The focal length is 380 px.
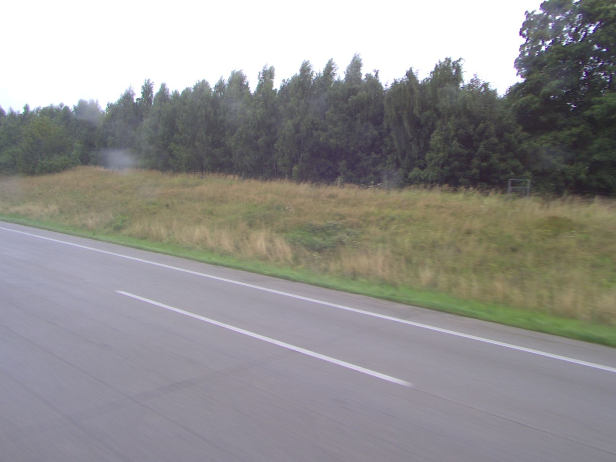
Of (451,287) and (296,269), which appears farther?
(296,269)

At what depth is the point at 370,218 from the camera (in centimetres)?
2105

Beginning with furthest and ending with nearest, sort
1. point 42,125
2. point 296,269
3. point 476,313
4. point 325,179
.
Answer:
1. point 42,125
2. point 325,179
3. point 296,269
4. point 476,313

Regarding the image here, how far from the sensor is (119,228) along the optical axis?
26.8 meters

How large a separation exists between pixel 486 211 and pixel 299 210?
36.1 feet

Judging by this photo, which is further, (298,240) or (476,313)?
(298,240)

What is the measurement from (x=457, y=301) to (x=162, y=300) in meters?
8.31

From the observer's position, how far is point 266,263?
1859 cm

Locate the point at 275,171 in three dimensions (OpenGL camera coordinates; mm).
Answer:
(-3822, 6751, -45578)

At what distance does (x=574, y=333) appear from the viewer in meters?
8.89

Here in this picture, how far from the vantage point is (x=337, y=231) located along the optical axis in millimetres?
20307

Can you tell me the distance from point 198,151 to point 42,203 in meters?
20.3

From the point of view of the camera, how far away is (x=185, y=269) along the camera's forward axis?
1319 centimetres

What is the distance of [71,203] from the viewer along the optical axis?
33.6 meters

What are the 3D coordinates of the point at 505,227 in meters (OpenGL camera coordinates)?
(9.52, 0.17, -17.85)

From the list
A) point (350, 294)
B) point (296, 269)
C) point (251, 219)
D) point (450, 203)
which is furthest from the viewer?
point (251, 219)

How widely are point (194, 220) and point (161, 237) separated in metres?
2.44

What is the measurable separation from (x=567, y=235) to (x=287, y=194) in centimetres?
1833

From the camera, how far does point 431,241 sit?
17569 mm

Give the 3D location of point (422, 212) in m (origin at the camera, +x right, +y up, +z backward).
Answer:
(6.29, 0.98, -20.55)

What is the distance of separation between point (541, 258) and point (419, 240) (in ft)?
16.6

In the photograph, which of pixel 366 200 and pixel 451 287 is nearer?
pixel 451 287

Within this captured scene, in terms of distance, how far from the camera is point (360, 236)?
19.2m
